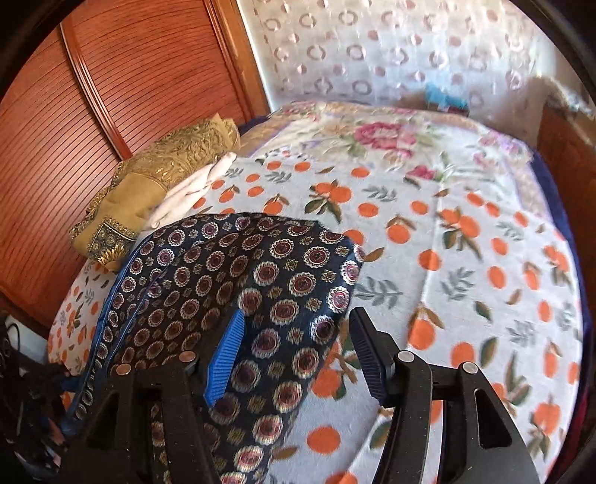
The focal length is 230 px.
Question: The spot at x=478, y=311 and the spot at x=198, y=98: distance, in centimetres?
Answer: 112

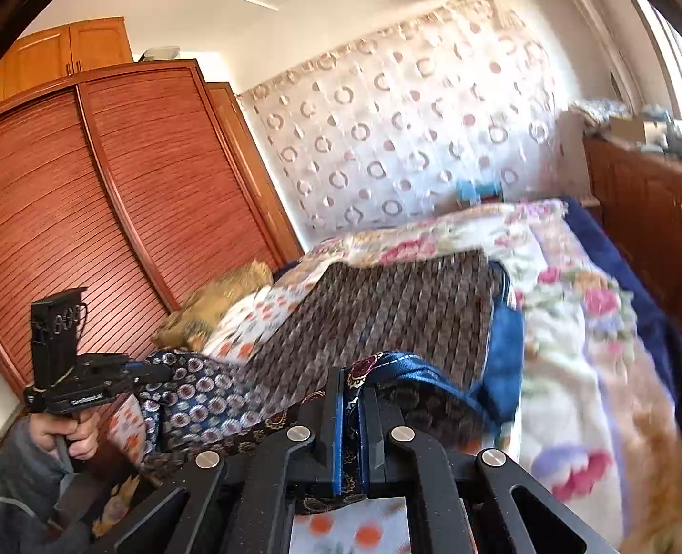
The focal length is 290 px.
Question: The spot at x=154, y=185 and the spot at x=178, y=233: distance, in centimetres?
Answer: 24

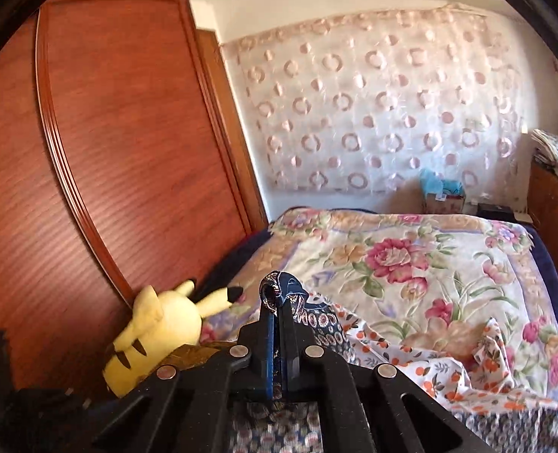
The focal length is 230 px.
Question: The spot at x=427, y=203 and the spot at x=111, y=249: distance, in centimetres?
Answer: 164

